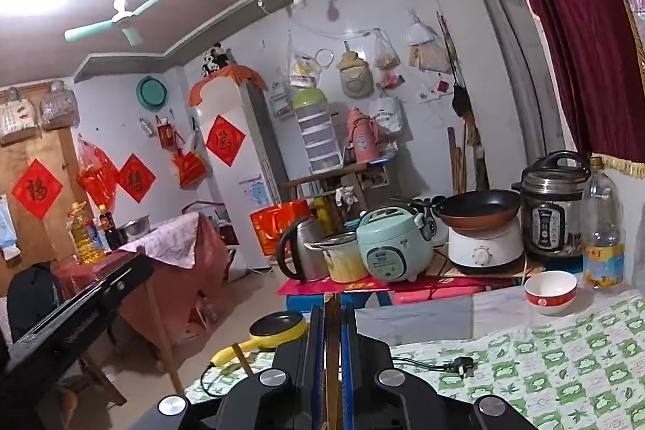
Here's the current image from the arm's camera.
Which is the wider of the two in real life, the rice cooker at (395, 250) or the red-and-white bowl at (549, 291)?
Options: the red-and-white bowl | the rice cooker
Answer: the rice cooker
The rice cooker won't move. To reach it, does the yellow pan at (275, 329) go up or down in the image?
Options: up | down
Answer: up
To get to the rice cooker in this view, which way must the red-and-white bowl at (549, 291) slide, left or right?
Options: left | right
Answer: left
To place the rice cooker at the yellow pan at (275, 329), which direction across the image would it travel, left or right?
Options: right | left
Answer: left
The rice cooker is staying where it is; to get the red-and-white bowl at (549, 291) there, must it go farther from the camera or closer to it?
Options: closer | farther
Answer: farther
